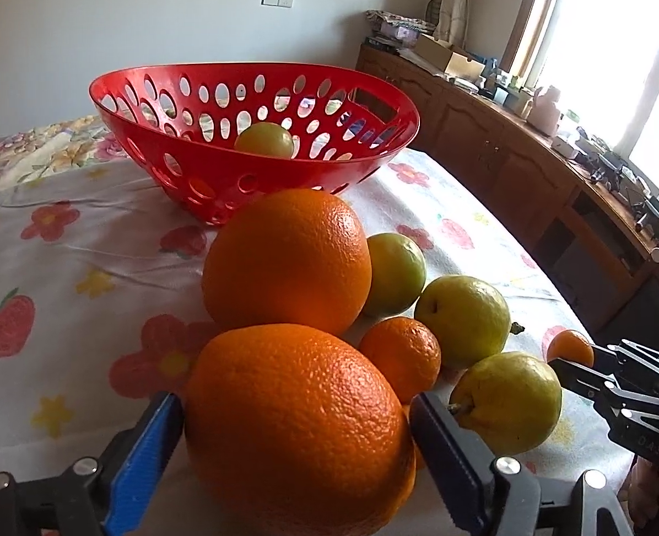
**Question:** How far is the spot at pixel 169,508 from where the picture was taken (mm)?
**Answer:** 107 mm

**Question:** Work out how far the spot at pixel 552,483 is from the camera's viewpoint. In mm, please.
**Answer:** 61 mm

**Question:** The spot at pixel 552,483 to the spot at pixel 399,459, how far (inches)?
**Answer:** 1.9 in

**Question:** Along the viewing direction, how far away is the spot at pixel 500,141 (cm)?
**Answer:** 120.4 cm

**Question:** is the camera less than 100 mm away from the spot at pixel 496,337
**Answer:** No

